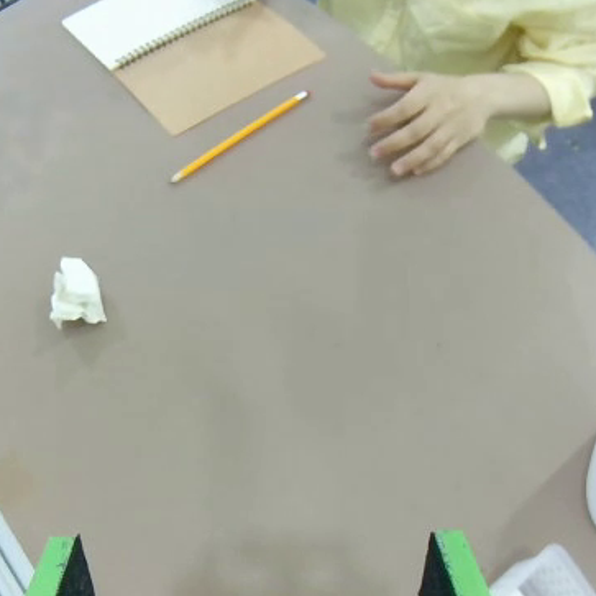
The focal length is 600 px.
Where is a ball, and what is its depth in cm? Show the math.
Pixel: (79, 294)
Edge pixels: (72, 259), (78, 321)
Apparent size = sqrt((78 - 72)^2 + (321 - 259)^2) = 62 px
Physical size: about 5.4 cm
Depth = focal length * physical size / apparent size = 600 * 5.4 / 62 = 52.3 cm
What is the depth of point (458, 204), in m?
0.55
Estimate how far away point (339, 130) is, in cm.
57.6
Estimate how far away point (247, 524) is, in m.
0.46
